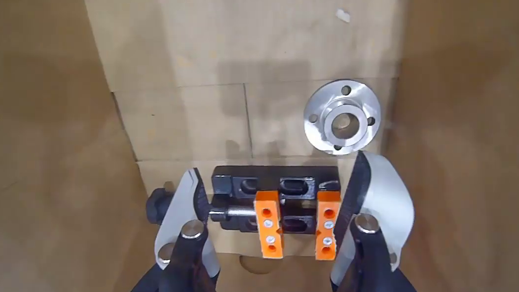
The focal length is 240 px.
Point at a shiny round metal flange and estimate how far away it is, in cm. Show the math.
Position in the image: (337, 114)
Edges: (304, 117), (380, 117)
Size in pixels = 380 - 304 = 76 px
True size: about 5.6 cm
Depth = focal length * true size / size in pixels = 240 * 5.6 / 76 = 17.7 cm
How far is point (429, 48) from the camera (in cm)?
12.3
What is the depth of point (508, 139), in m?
0.07
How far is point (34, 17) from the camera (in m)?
0.13
